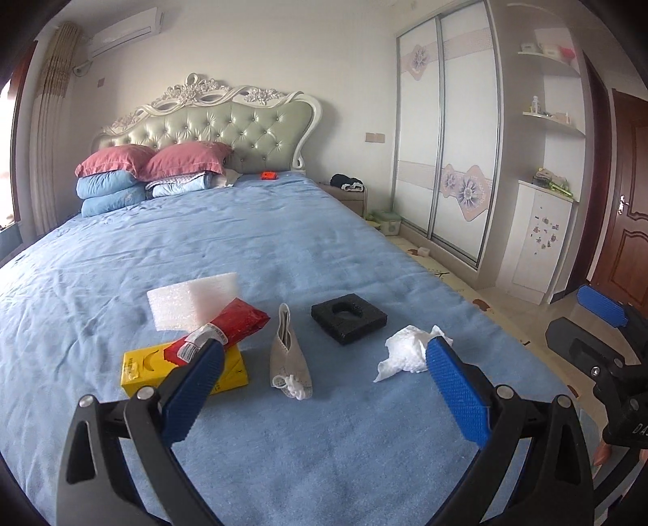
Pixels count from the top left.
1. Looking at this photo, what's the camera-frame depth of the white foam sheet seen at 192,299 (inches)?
8.1 inches.
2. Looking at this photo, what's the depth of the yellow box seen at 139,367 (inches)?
6.3 inches.
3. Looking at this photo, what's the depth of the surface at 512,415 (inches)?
2.0 inches.
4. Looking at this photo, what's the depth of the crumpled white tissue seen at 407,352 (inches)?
8.1 inches.
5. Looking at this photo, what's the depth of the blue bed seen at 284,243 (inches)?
21.2 inches.
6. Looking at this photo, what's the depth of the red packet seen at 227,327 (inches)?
7.7 inches.
